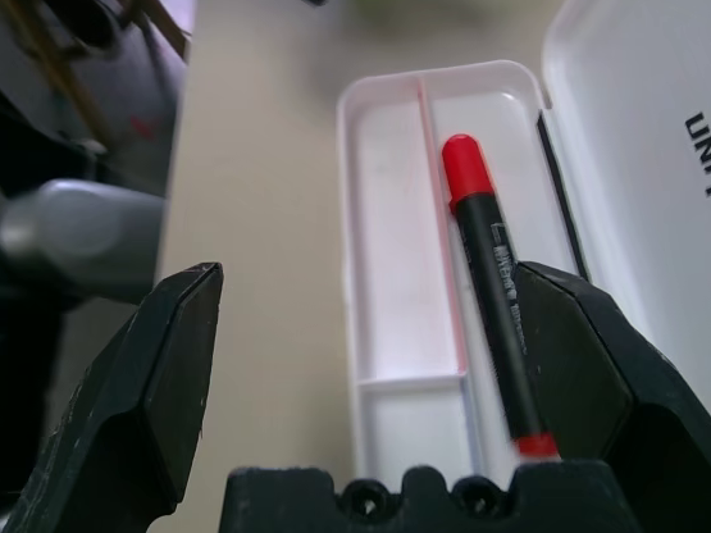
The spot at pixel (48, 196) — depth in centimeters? 35.4
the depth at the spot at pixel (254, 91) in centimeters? 24.8
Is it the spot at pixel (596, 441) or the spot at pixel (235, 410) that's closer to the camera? spot at pixel (596, 441)
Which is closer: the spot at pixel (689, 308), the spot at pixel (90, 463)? spot at pixel (90, 463)
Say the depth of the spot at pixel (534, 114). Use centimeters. 21.8
